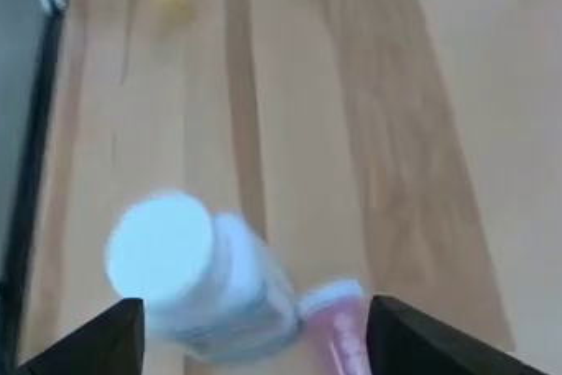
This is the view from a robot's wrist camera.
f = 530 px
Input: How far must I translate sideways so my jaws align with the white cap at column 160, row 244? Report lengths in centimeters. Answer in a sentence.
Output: The lateral move that lines the hand up with the white cap at column 160, row 244 is 3 cm left.
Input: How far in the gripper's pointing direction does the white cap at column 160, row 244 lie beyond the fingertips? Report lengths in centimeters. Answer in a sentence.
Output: The remaining forward travel before the fingers are even with the white cap at column 160, row 244 is 6 cm.
